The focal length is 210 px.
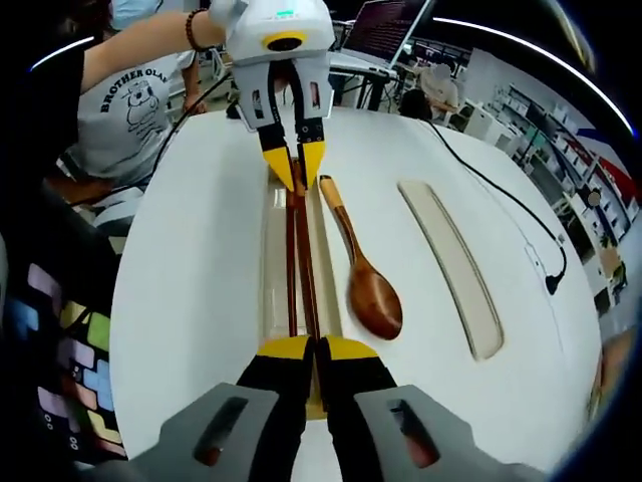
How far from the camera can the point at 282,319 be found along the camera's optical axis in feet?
0.467

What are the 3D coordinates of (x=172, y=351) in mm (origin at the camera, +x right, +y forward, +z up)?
(-108, 112, -82)

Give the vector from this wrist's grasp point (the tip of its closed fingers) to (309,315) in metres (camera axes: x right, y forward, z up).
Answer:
(-0.018, 0.016, 0.002)

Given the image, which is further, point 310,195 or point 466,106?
point 466,106

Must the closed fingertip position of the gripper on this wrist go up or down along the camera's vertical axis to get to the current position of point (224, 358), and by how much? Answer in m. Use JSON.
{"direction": "down", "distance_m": 0.026}

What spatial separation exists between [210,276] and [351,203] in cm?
15.9

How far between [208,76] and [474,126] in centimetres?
467.4

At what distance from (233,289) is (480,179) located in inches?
19.33

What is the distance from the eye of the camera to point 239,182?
0.225 m

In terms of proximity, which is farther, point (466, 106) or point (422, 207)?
point (466, 106)

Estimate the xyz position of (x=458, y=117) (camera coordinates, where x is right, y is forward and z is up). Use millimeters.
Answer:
(2118, 2272, 1854)

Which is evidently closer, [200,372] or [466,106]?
[200,372]

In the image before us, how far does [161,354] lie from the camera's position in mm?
108

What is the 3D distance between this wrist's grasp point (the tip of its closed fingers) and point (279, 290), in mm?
53

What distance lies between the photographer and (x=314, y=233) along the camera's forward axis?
19.4cm

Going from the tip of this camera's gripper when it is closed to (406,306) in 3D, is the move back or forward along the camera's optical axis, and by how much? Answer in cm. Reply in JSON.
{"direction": "forward", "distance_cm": 3.4}

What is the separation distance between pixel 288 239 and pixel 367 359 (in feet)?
0.411

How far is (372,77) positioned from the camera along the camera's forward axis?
0.364 metres

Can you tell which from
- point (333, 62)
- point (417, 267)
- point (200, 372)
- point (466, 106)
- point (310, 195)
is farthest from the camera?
point (466, 106)

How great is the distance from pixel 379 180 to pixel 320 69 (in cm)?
16.2

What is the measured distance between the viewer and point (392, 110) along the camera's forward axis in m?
1.569

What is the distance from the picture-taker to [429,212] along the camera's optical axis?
0.239 m

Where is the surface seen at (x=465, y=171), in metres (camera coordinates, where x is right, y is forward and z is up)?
(0.308, 0.347, 0.146)

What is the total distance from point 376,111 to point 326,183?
0.369 metres

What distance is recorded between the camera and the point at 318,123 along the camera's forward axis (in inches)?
6.50

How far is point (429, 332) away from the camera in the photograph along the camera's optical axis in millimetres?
149

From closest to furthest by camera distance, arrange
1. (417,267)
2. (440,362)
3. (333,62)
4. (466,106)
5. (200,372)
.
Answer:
(200,372) → (440,362) → (417,267) → (333,62) → (466,106)
